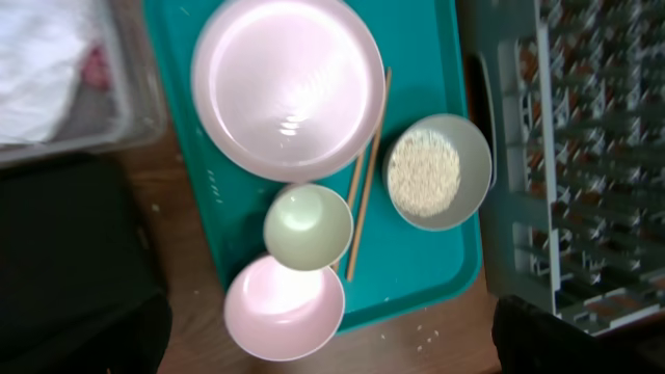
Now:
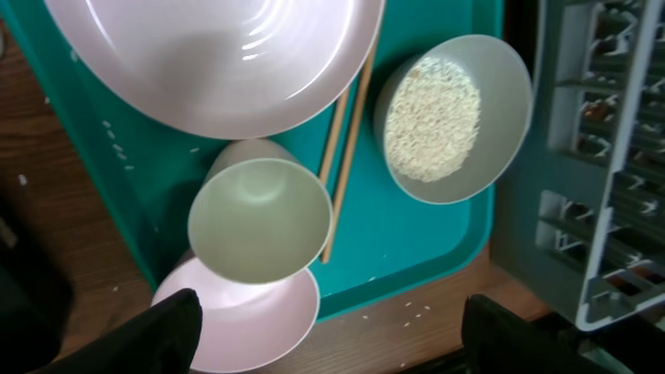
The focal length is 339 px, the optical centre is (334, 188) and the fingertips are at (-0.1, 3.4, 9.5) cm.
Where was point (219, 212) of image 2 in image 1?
[278, 228]
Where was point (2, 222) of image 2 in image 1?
[142, 233]
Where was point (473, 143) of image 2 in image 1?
[456, 189]
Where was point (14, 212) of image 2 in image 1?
[146, 229]
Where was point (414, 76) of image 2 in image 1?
[408, 142]
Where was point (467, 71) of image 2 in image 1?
[446, 139]
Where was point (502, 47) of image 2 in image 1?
[466, 122]
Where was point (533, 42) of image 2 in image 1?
[489, 119]
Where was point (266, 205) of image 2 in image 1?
[309, 226]
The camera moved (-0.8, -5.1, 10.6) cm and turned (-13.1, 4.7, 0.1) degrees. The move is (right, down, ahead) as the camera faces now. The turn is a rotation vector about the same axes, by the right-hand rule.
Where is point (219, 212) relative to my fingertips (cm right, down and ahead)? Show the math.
Match in image 1: (278, 228)
Lens distortion: small
Without the rotation = (278, 228) rotated by (13.1, -4.7, -0.1) degrees = (249, 150)
Shift in y = 150 - 212 = -62 px
Pixels from centre = 150 - 188 = -38 px
Depth = (focal length · move down - pixels from centre · move ahead) / shift = (339 · (-5.1) - (-38) · 10.6) / (-62) = (-1728.9 - (-402.8)) / (-62) = -1326.1 / (-62) = 21.4 cm
Right of the camera = (x - centre x) · depth / focal length = (219 - 334) · 21.4 / 339 = -7.3 cm
Down from the camera = (y - centre y) · depth / focal length = (212 - 188) · 21.4 / 339 = 1.5 cm
From the fingertips = (right, down, depth) - fingertips = (-7.3, 1.5, 21.4) - (-0.1, 3.4, 9.5) = (-7.2, -1.9, 11.9) cm
Between the fingers? no
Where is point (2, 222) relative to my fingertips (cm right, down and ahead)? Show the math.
Match in image 1: (142, 233)
Lens distortion: small
Without the rotation = (142, 233) rotated by (13.1, -4.7, -0.1) degrees = (104, 156)
Shift in x = 104 - 2 = 102 px
Pixels from centre = 104 - 334 = -230 px
Depth = (focal length · move right - pixels from centre · move ahead) / shift = (339 · (-0.8) - (-230) · 10.6) / 102 = (-271.2 - (-2438)) / 102 = 2166.8 / 102 = 21.2 cm
Right of the camera ≈ -21.1 cm
Down from the camera ≈ 2.2 cm
From the fingertips = (right, down, depth) - fingertips = (-21.1, 2.2, 21.2) - (-0.1, 3.4, 9.5) = (-21.0, -1.2, 11.7) cm
Between the fingers? no
